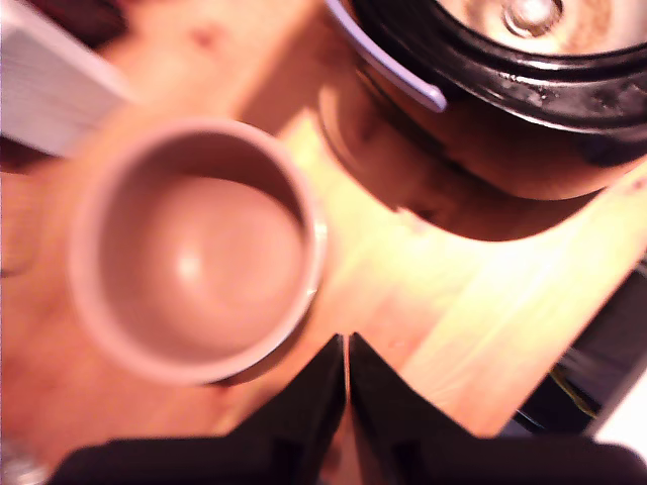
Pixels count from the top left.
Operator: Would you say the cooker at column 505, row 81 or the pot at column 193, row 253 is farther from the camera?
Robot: The pot
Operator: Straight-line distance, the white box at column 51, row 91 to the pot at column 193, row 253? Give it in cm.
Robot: 17.6 centimeters
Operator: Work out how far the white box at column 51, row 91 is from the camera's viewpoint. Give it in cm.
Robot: 38.1 centimeters
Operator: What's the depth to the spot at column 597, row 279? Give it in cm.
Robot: 36.2 centimeters
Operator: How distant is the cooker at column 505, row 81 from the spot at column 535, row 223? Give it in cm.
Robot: 17.7 centimeters
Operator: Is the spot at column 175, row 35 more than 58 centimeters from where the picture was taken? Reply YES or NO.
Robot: NO
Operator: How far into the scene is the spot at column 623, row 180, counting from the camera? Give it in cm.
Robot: 36.8 centimeters
